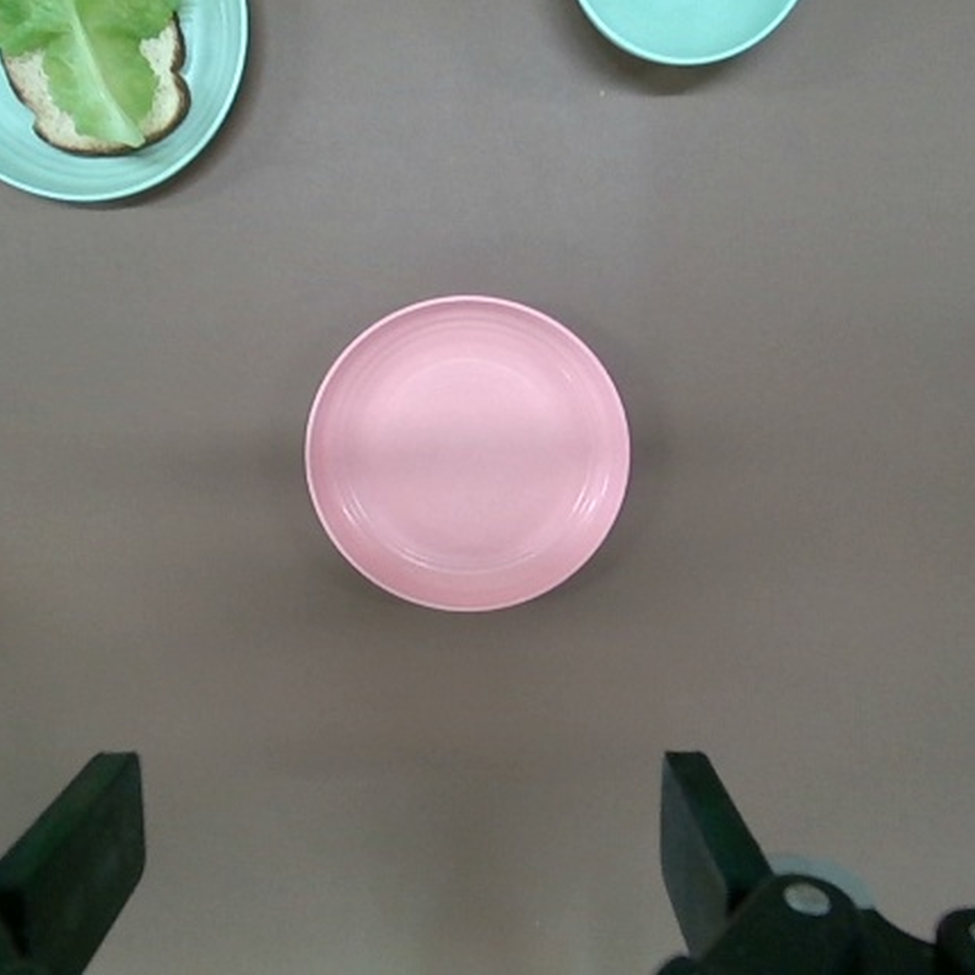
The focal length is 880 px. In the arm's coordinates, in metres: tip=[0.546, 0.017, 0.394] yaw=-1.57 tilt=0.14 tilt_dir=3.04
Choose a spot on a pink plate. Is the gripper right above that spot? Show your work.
Pink plate: at (469, 430)
Spot straight below the gripper: (451, 392)
Offset right in the picture ≈ 0.011 m
Offset up in the picture ≈ -0.025 m
Picture right, in the arm's axes = (cos(yaw), sin(yaw)) = (cos(-1.57), sin(-1.57)) = (0.001, -1.000)
Picture up, in the arm's axes = (-sin(yaw), cos(yaw)) = (1.000, 0.001)
Move = offset right × picture right + offset up × picture up = 0.011 × (0.001, -1.000) + (-0.025) × (1.000, 0.001) = (-0.025, -0.011) m
New position = tip + move = (0.546, 0.017) + (-0.025, -0.011) = (0.521, 0.006) m
Length of the move = √((-0.025)² + (-0.011)²) = 0.027 m
Lined up (within 0.02 m)? 0.027 ≥ 0.02, so no
